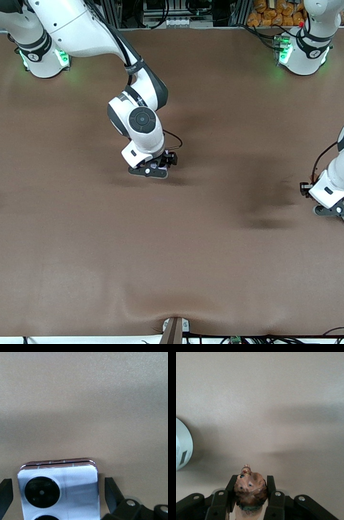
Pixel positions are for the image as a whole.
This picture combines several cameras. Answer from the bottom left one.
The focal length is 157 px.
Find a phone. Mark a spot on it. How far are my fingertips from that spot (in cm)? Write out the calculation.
Where the fingertips would meet: pixel (58, 480), depth: about 16.4 cm
Phone: pixel (59, 489), depth: about 13.9 cm
Ahead = object depth - fingertip depth = 13.9 - 16.4 = -2.5 cm
Right of the fingertips: about 0.2 cm
Down from the fingertips: about -0.1 cm
Straight-line distance = sqrt(ahead^2 + right^2 + down^2) = sqrt((-2.5)^2 + 0.2^2 + (-0.1)^2) = 2.5 cm
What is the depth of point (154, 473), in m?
0.154
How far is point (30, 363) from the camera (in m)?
0.138
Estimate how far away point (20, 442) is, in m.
0.151
